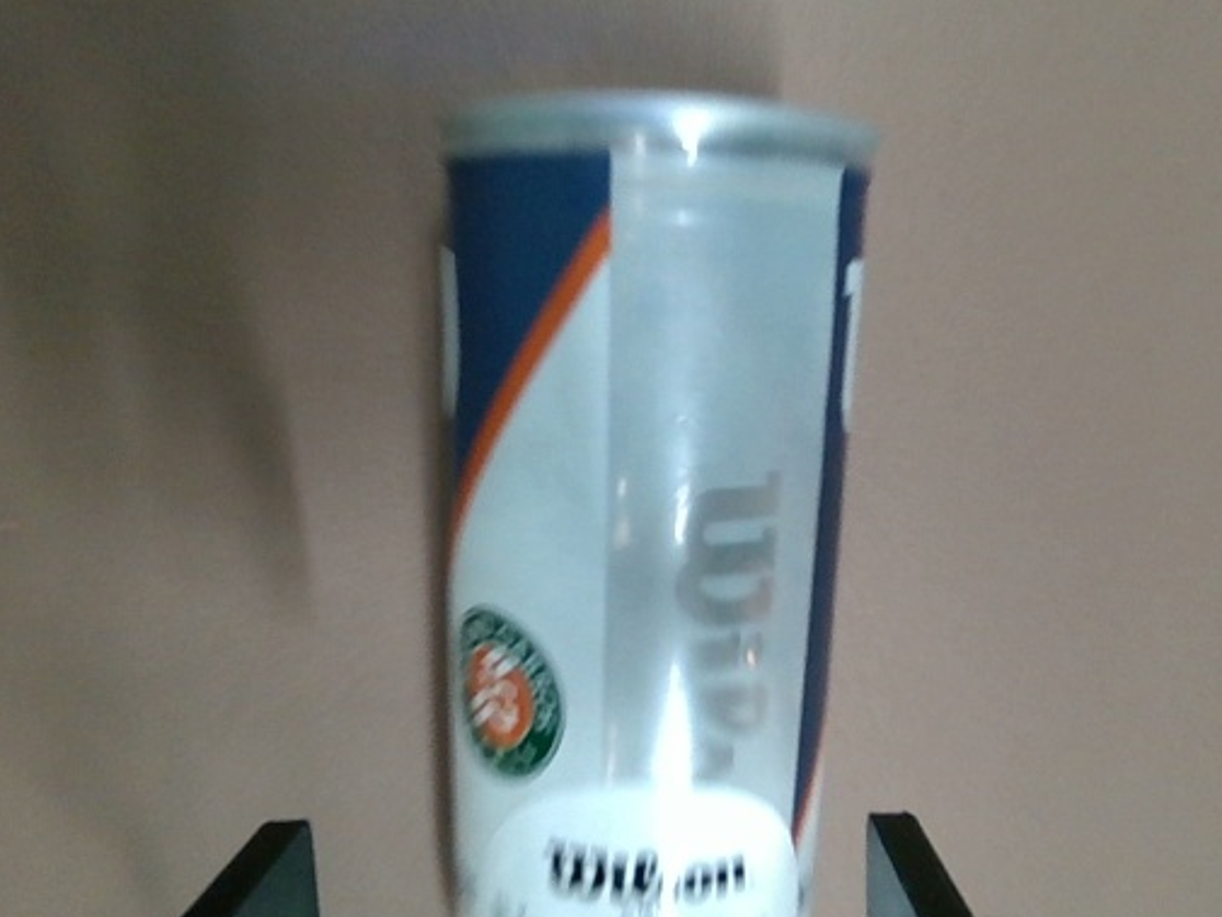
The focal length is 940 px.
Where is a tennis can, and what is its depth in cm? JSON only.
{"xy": [649, 538], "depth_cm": 14.3}
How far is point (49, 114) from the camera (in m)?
0.19
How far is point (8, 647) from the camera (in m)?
0.21
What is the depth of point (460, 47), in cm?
19.4
